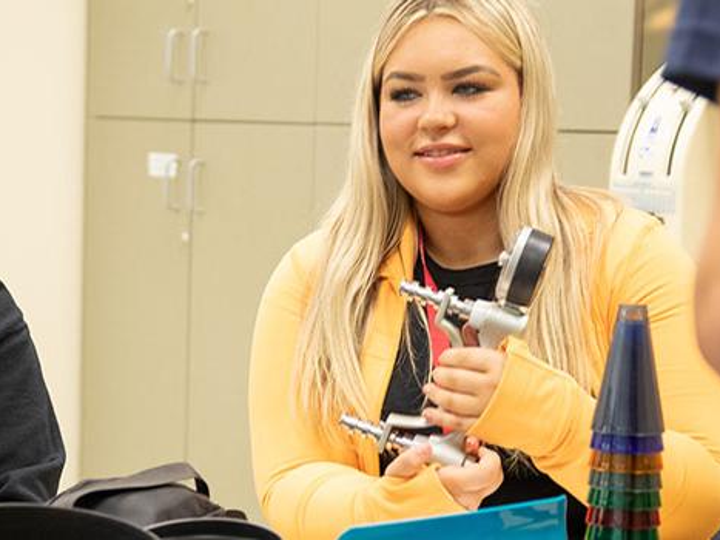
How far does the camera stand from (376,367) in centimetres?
188

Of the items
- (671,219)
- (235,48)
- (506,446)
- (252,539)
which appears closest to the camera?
(252,539)

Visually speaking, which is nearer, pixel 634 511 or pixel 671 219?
pixel 634 511

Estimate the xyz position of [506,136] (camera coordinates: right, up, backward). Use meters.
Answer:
(0.19, 0.17, -1.91)

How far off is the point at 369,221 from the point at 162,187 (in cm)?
247

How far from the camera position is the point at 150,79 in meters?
4.36

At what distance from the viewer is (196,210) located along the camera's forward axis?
430cm

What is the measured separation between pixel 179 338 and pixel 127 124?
67cm

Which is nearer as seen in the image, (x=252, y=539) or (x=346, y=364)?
(x=252, y=539)

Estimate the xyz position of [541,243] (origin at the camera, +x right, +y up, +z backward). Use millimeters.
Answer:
(150, 22, -1244)

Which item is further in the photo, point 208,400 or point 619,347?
point 208,400

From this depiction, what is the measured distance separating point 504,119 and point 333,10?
2086mm

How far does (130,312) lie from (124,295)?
2.2 inches

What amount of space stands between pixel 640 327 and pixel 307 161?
296 cm

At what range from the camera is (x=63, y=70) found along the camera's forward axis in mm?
4589

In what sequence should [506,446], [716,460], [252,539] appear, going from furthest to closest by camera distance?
1. [716,460]
2. [506,446]
3. [252,539]

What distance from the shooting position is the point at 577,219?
1.92 metres

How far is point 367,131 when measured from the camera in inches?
77.6

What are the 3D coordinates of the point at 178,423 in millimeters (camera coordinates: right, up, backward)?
(-543, -458, -4417)

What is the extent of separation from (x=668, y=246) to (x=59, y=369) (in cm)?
310

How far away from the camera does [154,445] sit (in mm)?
4467

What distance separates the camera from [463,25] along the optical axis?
1.91 metres

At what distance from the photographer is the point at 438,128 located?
1891 mm
